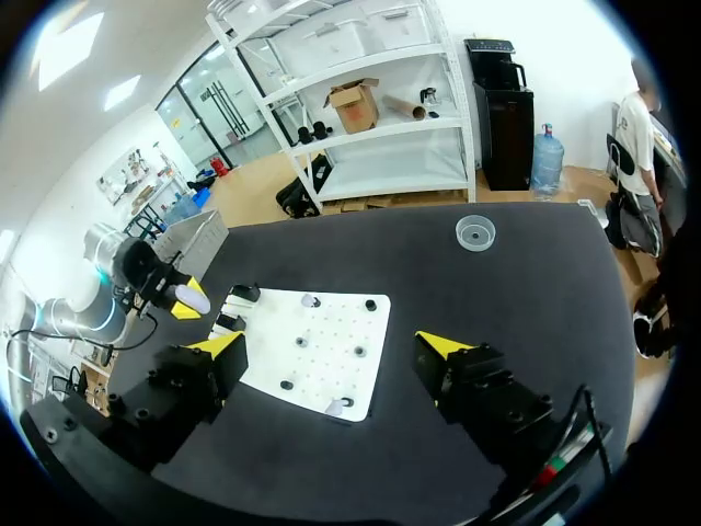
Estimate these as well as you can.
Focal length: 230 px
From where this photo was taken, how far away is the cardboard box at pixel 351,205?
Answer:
Around 1.678 m.
